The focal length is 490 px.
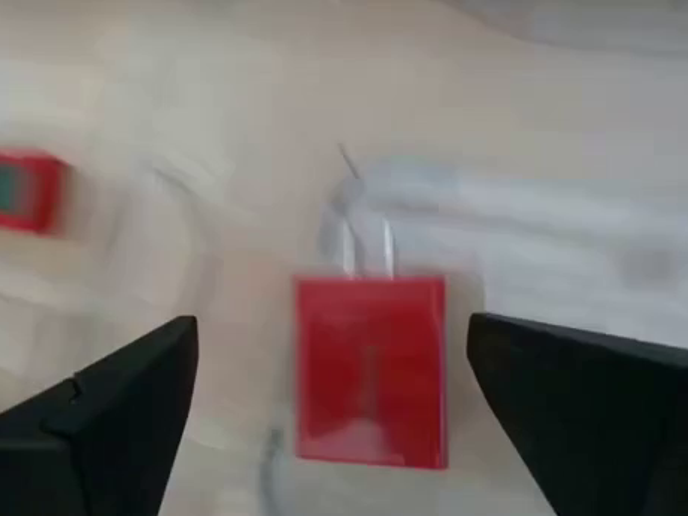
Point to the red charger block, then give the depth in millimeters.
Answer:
[370, 370], 143 millimeters

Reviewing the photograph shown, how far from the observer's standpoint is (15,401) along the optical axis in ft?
0.65

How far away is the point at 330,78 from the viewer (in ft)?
0.62

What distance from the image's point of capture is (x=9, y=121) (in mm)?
212

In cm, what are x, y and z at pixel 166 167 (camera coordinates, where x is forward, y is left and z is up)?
(19.7, 7.5, 3.8)

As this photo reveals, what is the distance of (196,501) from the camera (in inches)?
7.12

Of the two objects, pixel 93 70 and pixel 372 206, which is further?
pixel 93 70

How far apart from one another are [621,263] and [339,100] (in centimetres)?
11.3

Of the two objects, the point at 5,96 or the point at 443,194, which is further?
the point at 5,96

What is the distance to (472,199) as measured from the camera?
0.18 m

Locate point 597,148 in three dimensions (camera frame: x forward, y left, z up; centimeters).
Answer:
(17.2, -8.5, 3.7)

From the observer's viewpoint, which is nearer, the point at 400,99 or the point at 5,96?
the point at 400,99

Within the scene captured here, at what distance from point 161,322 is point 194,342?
9.6cm

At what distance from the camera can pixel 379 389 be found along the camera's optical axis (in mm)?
142

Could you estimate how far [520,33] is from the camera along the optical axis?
18.0 centimetres

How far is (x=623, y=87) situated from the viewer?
0.567 ft

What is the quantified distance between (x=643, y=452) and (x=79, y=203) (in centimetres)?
21.1

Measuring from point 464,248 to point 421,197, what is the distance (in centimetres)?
2.4
